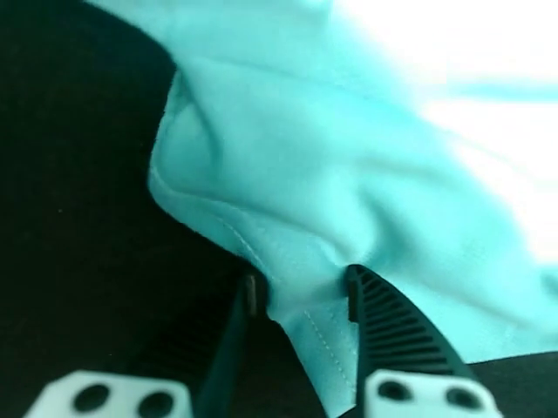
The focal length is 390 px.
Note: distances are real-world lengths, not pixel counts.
From the spot at (274, 353) to the spot at (367, 392) it is 69 mm.
Of the spot at (431, 378) and the spot at (98, 230), the camera is farther from the spot at (98, 230).
Measured point to point, the spot at (131, 289) and the spot at (98, 230) are 24 mm apart.
The Euclidean distance from the spot at (431, 378) to the spot at (30, 366) measures 156 mm.
The distance from the camera to the spot at (131, 289) is 137 mm.
Ranking the spot at (30, 366) and the spot at (367, 392) by depth, the farther comes out as the spot at (30, 366).
